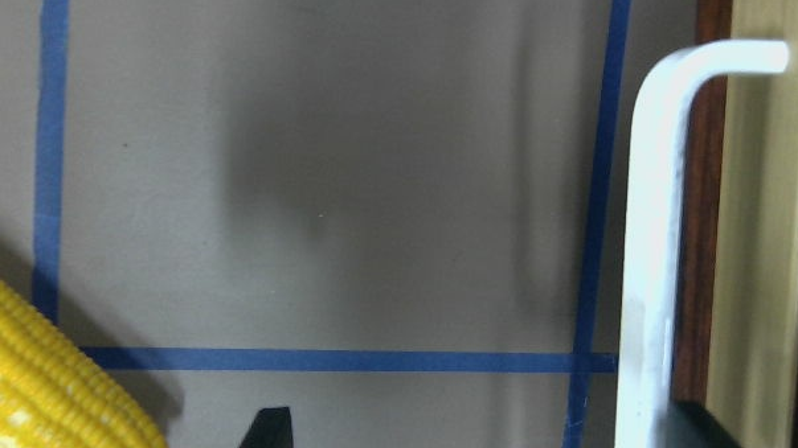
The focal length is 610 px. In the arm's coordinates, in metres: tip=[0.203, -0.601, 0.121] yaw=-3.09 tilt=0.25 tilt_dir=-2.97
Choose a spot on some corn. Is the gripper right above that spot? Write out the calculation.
Corn: at (81, 447)
Going straight down, the gripper lands at: (389, 300)
Error right in the picture ≈ -0.120 m
Error up in the picture ≈ -0.035 m
Picture right, in the arm's axes = (cos(yaw), sin(yaw)) = (cos(-3.09), sin(-3.09)) = (-0.999, -0.052)
Picture up, in the arm's axes = (-sin(yaw), cos(yaw)) = (0.052, -0.999)
Move = error right × picture right + error up × picture up = -0.120 × (-0.999, -0.052) + (-0.035) × (0.052, -0.999) = (0.118, 0.041) m
New position = tip + move = (0.203, -0.601) + (0.118, 0.041) = (0.321, -0.560) m
Distance to move = √(0.118² + 0.041²) = 0.125 m
Lined up (within 0.02 m)? 0.125 ≥ 0.02, so no
